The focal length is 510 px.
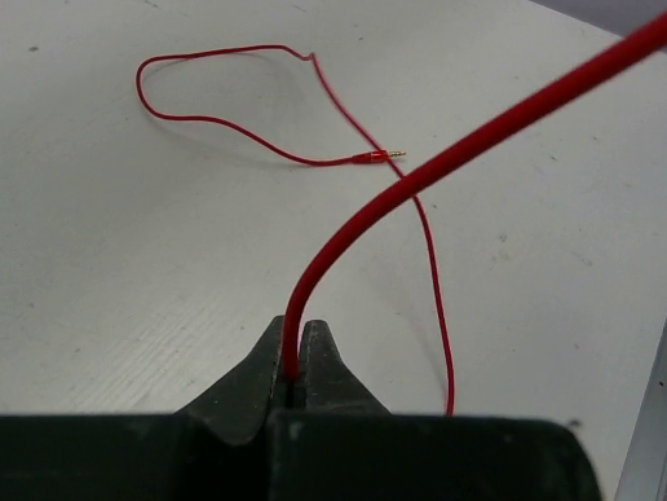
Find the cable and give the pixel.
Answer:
[343,236]

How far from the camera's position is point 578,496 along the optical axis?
0.031 m

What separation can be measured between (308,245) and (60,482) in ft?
0.909

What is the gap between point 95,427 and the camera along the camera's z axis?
0.034m

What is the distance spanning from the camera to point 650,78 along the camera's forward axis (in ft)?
1.569

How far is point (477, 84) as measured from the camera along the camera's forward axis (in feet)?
1.433

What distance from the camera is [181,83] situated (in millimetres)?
389

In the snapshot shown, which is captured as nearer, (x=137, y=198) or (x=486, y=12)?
(x=137, y=198)

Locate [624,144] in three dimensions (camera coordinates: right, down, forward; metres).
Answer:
(0.232, -0.084, 0.411)

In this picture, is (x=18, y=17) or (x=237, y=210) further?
(x=18, y=17)

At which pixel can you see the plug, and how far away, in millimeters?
[378,155], 363 millimeters

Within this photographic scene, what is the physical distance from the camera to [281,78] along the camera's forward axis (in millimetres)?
408

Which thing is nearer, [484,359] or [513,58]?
[484,359]

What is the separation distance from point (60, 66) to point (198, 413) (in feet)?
1.292

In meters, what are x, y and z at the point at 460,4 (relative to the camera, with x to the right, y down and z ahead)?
(0.128, -0.246, 0.521)

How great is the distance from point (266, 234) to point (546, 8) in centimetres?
42.2

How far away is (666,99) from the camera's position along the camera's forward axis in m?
0.459

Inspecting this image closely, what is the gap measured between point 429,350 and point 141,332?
15.3 centimetres

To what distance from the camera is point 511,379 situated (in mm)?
269
